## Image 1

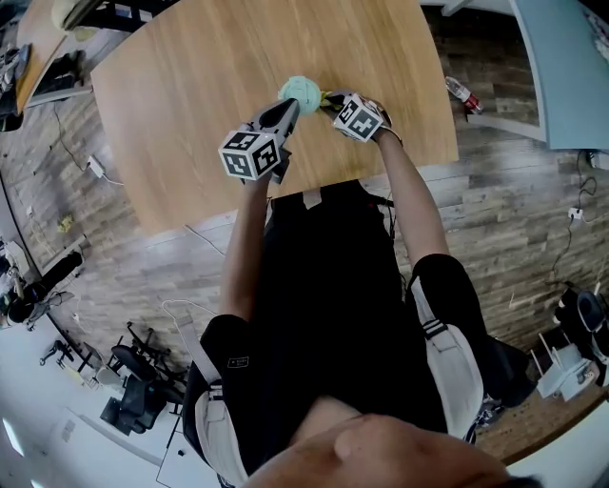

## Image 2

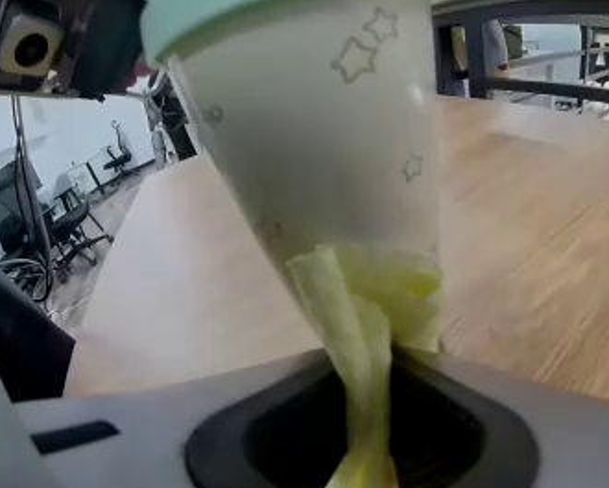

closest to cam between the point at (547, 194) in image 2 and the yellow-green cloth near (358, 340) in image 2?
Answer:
The nearer one is the yellow-green cloth near (358, 340) in image 2.
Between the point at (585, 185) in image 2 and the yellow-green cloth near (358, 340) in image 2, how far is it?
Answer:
28.5 cm
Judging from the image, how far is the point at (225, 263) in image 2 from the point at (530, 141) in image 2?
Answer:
Around 41.3 cm.
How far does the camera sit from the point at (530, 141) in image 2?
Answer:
Its depth is about 27.9 cm.
